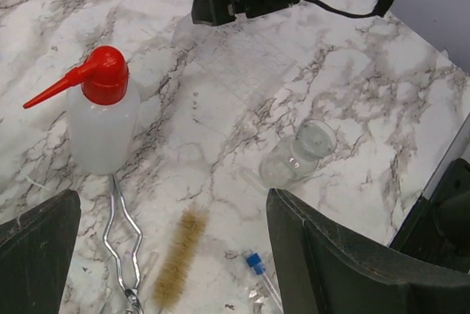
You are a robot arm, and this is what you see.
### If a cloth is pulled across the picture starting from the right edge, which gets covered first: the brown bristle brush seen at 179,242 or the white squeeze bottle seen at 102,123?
The brown bristle brush.

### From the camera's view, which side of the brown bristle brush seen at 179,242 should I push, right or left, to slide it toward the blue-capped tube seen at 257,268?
Left.

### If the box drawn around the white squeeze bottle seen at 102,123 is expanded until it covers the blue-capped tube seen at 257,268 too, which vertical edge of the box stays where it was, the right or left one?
Left.

